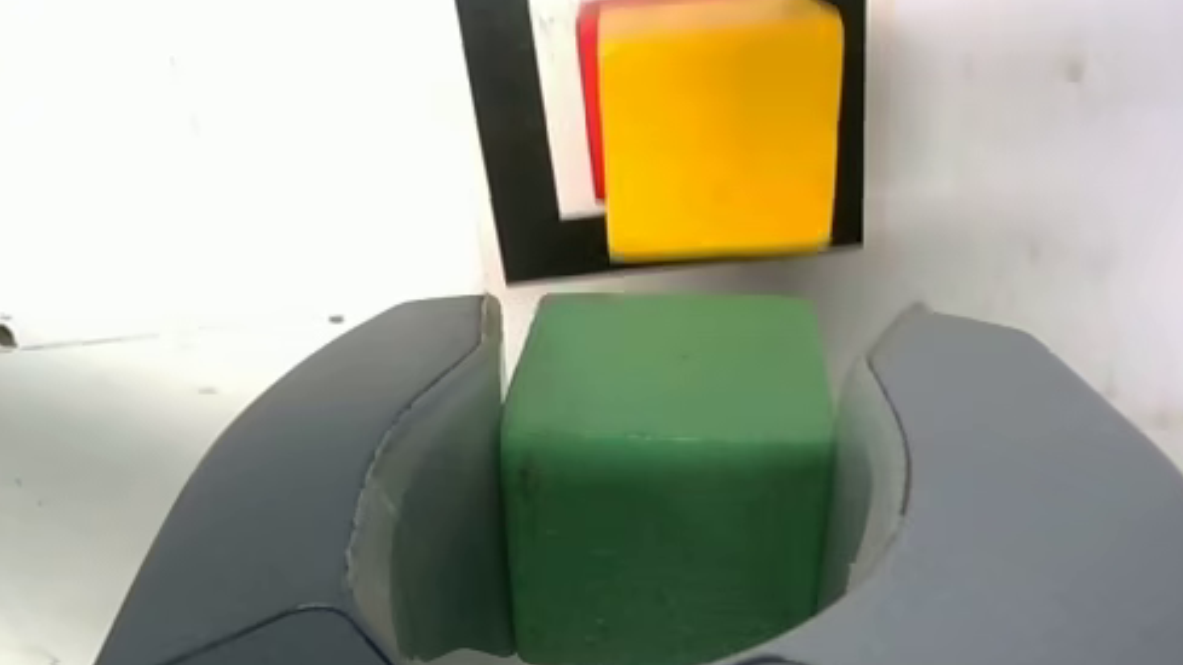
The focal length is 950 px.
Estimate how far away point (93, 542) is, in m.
0.341
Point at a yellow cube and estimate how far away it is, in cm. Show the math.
Location: (719, 88)
Opposite edges: (602, 131), (836, 118)
Span in the image = √((836 − 602)² + (131 − 118)²) = 234 px
Actual span ≈ 4.0 cm
Depth = focal length × actual span / span in the image = 950 × 4.0 / 234 = 16.2 cm
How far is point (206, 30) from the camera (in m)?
0.245
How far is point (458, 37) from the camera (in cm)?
23.8
